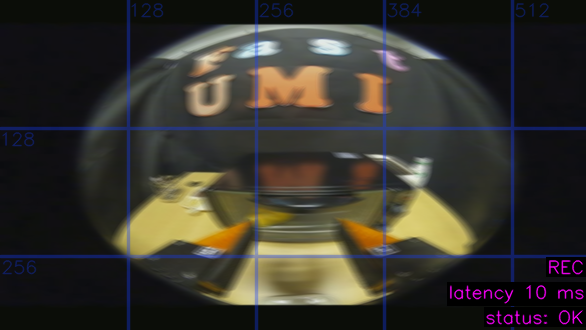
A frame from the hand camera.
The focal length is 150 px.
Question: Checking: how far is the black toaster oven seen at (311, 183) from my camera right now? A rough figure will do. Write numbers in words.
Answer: twenty-five centimetres

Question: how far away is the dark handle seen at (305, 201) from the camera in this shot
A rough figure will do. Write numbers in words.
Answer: twenty-one centimetres

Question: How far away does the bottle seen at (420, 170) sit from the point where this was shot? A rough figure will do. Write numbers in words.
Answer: forty-one centimetres

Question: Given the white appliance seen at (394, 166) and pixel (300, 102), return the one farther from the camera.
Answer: pixel (300, 102)

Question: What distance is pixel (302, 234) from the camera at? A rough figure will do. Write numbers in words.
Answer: twenty-nine centimetres

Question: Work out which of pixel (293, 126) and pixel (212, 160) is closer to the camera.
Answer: pixel (293, 126)

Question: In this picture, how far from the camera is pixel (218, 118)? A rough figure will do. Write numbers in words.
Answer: seventy-nine centimetres

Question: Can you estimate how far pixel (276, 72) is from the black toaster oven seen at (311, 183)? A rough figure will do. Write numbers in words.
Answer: seventy-eight centimetres

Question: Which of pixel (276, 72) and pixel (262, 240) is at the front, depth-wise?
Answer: pixel (262, 240)

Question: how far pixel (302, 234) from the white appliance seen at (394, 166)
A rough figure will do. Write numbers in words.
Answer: forty centimetres

